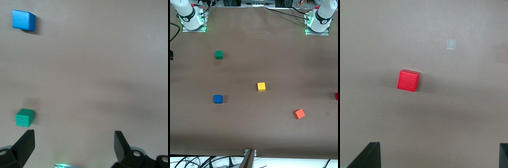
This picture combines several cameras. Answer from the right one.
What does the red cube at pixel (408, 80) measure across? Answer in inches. 2.2 inches
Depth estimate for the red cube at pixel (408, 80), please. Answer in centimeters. 54.2 centimeters
